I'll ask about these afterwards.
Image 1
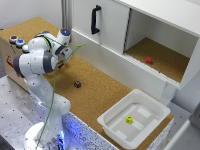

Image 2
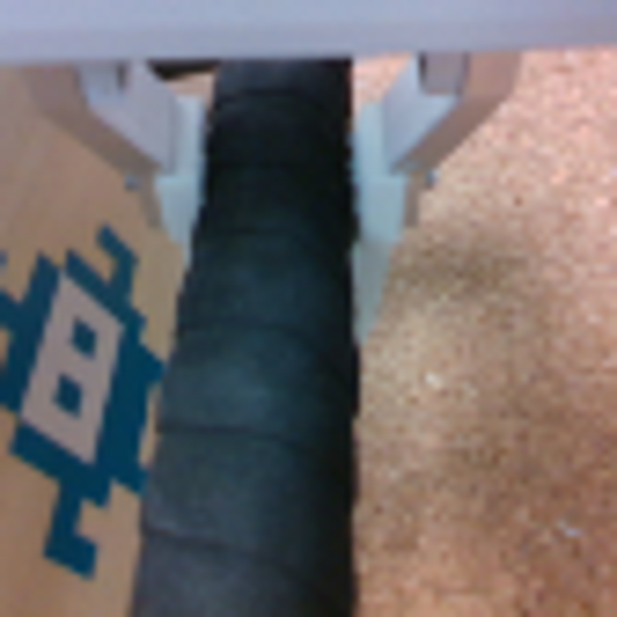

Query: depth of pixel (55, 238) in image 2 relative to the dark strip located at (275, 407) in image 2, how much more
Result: The range offset of pixel (55, 238) in image 2 beyond the dark strip located at (275, 407) in image 2 is 3.4 cm.
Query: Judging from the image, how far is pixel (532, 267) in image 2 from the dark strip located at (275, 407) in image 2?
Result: The direct distance between pixel (532, 267) in image 2 and the dark strip located at (275, 407) in image 2 works out to 15.8 cm.
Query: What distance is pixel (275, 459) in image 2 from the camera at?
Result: The depth of pixel (275, 459) in image 2 is 11.7 cm.
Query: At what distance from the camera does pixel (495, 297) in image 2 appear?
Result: The depth at pixel (495, 297) in image 2 is 25.4 cm.
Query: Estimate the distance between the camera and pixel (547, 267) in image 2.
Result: Pixel (547, 267) in image 2 is at a depth of 25.4 cm.
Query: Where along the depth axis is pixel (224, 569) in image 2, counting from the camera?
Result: The z-distance from the camera to pixel (224, 569) in image 2 is 10.8 cm.
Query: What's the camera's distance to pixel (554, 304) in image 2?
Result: Looking through the camera, pixel (554, 304) in image 2 is about 24.6 cm away.
